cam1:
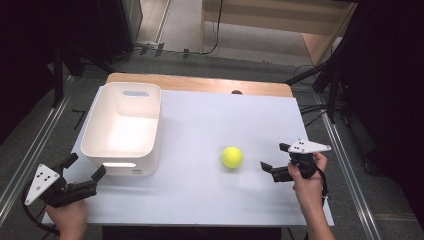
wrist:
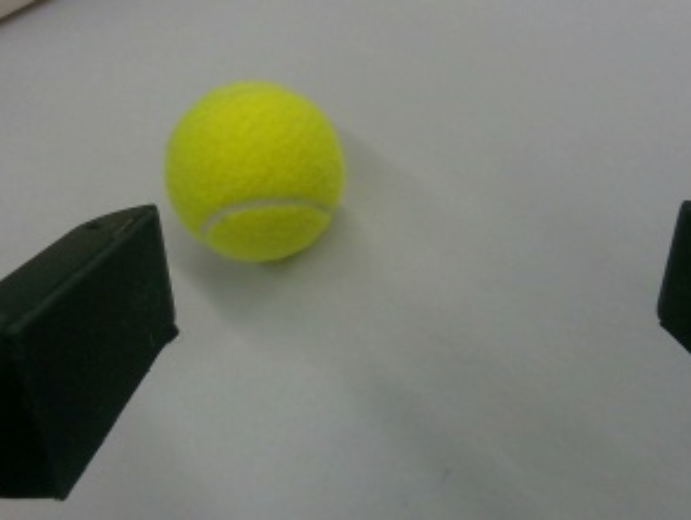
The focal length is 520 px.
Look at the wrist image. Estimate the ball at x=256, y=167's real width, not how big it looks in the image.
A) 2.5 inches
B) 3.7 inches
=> A
